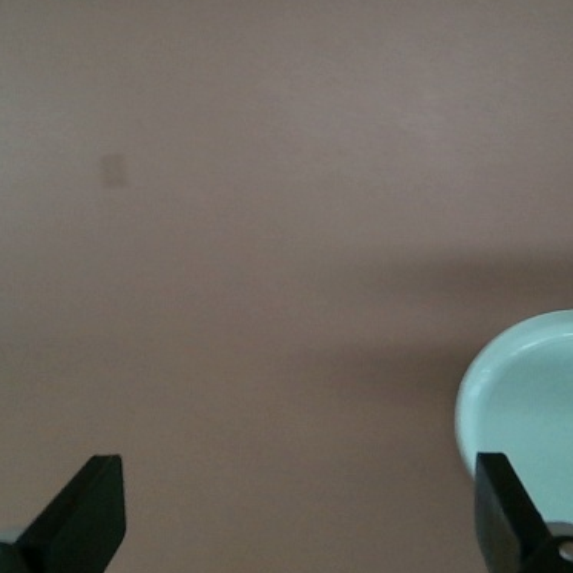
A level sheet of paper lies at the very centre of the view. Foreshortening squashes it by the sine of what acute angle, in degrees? About 68°.
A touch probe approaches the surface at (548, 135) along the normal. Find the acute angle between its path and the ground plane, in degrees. About 90°.
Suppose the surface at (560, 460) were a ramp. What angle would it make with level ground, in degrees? About 1°.
